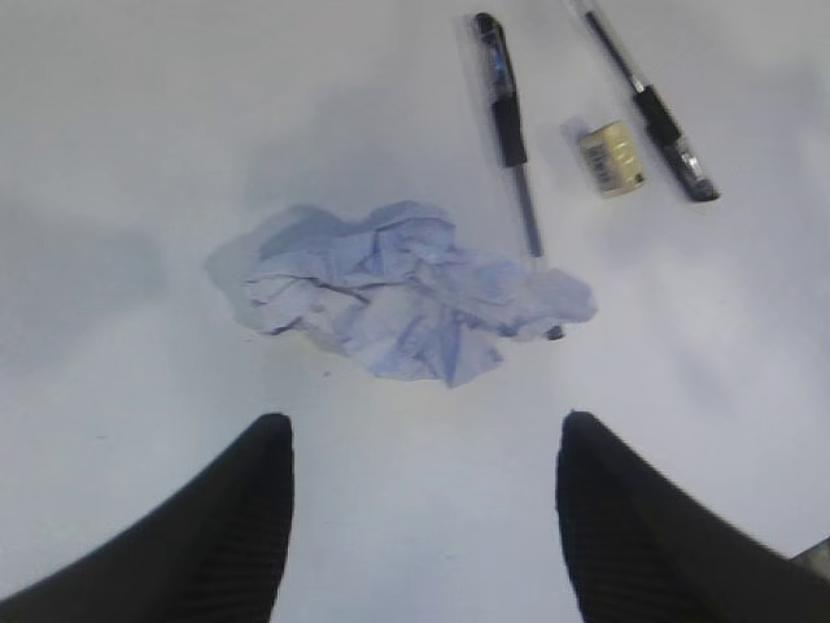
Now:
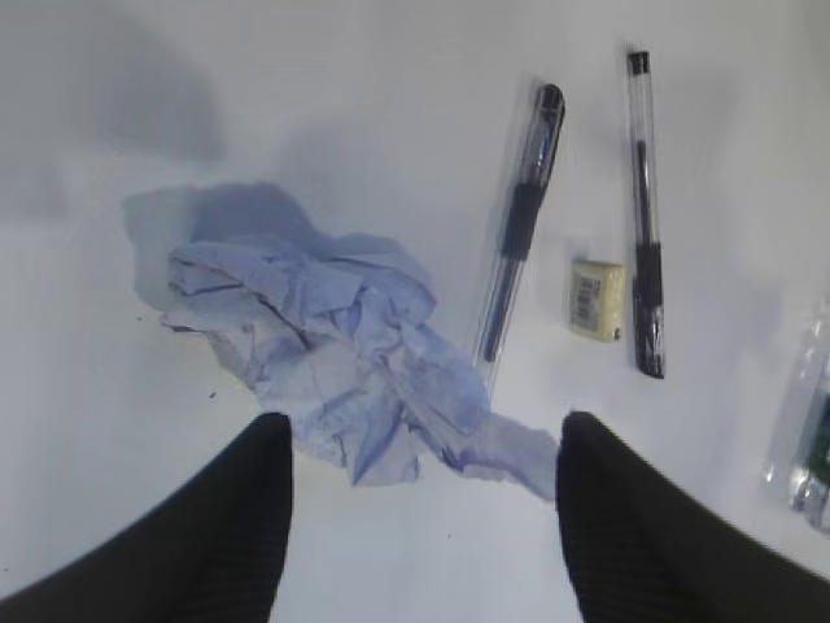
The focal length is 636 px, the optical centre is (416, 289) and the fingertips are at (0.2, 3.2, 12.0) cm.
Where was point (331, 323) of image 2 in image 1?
[365, 272]
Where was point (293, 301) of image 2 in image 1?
[333, 271]
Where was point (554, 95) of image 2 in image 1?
[486, 21]
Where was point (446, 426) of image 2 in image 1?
[486, 306]
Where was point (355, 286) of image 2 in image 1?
[369, 239]
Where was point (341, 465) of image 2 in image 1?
[434, 376]
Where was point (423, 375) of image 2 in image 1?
[446, 276]
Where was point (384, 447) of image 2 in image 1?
[457, 348]
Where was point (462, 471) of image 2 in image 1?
[518, 336]
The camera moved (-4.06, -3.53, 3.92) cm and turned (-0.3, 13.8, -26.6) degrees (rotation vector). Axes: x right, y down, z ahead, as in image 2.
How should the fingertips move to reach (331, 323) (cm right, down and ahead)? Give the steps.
Match in image 1: (365, 272)
Lens distortion: small
Corrected for the turn = (365, 272) rotated by (0.3, -13.8, 26.6) degrees = (225, 210)
Parallax in y = 210 - 323 = -113 px
Pixels from centre = 210 - 289 = -79 px
Depth = (focal length × move down - pixels from centre × move ahead) / parallax = (636 × (-3.53) - (-79) × 3.92) / (-113) = (-2245.08 - (-309.68)) / (-113) = -1935.4 / (-113) = 17.1 cm
Right of the camera = (x - centre x) × depth / focal length = (331 - 416) × 17.1 / 636 = -2.3 cm
Down from the camera = (y - centre y) × depth / focal length = (323 - 289) × 17.1 / 636 = 0.9 cm
From the fingertips = (right, down, depth) - fingertips = (-2.3, 0.9, 17.1) - (0.2, 3.2, 12.0) = (-2.5, -2.3, 5.1) cm
Between the fingers? no
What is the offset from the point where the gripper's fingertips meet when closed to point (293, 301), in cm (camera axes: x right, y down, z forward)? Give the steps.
Match in image 1: (333, 271)
Lens distortion: small
Corrected for the turn = (333, 271) rotated by (0.3, -13.8, 26.6) degrees = (194, 193)
Parallax in y = 193 - 301 = -108 px
Pixels from centre = 193 - 289 = -96 px
Depth = (focal length × move down - pixels from centre × move ahead) / parallax = (636 × (-3.53) - (-96) × 3.92) / (-108) = (-2245.08 - (-376.32)) / (-108) = -1868.76 / (-108) = 17.3 cm
Right of the camera = (x - centre x) × depth / focal length = (293 - 416) × 17.3 / 636 = -3.3 cm
Down from the camera = (y - centre y) × depth / focal length = (301 - 289) × 17.3 / 636 = 0.3 cm
From the fingertips = (right, down, depth) - fingertips = (-3.3, 0.3, 17.3) - (0.2, 3.2, 12.0) = (-3.5, -2.9, 5.3) cm
Between the fingers? no
